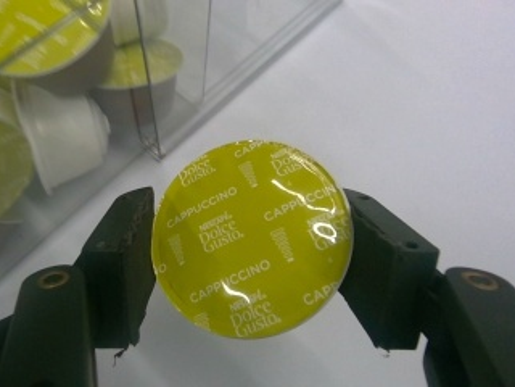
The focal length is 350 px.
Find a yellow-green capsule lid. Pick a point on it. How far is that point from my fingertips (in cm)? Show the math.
Where the fingertips would meet: pixel (238, 213), depth ≈ 11.2 cm
Yellow-green capsule lid: pixel (251, 241), depth ≈ 7.4 cm
Forward = object depth - fingertip depth = 7.4 - 11.2 = -3.8 cm
Right of the fingertips ≈ 0.0 cm
Down from the fingertips ≈ 0.3 cm
Distance = sqrt(forward^2 + right^2 + down^2) = sqrt((-3.8)^2 + 0.0^2 + 0.3^2) = 3.8 cm
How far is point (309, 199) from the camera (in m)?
0.074
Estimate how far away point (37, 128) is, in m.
0.138
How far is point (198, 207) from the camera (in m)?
0.080
